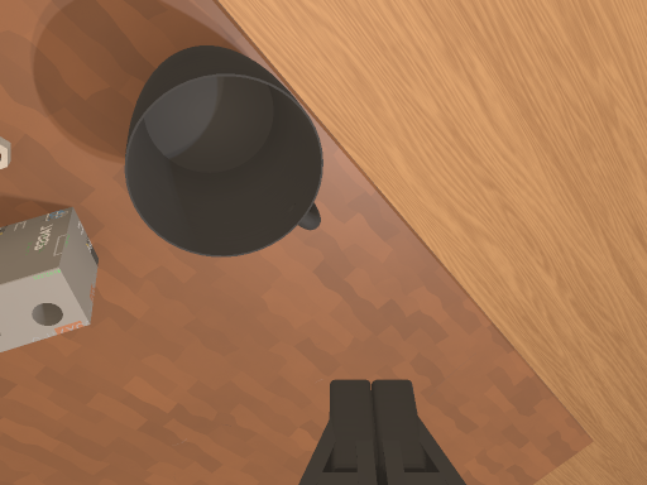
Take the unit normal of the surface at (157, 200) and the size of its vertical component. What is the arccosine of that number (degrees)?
87
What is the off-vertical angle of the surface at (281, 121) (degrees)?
8
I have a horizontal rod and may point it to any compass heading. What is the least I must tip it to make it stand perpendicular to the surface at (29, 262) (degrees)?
0
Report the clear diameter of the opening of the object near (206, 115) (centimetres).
9.4
